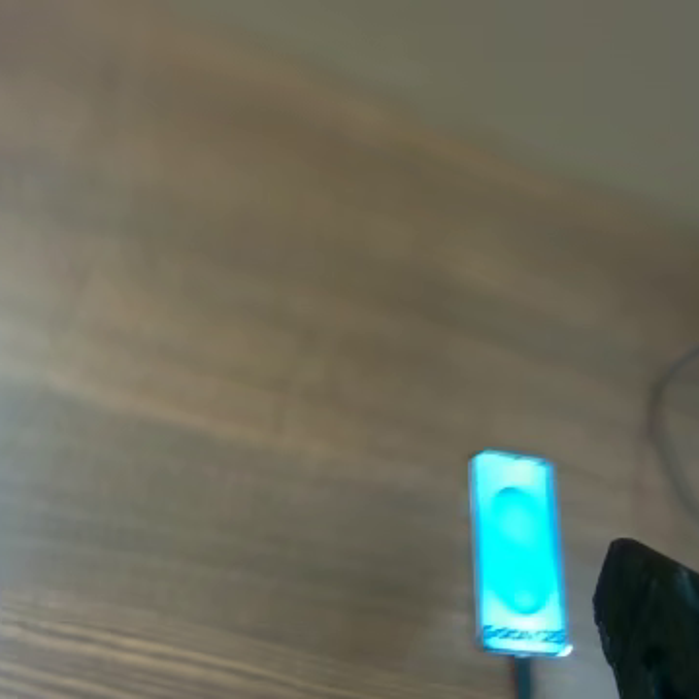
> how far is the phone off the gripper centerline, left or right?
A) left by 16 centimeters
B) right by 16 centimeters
B
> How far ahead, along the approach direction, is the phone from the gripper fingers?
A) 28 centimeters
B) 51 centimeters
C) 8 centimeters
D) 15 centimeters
A
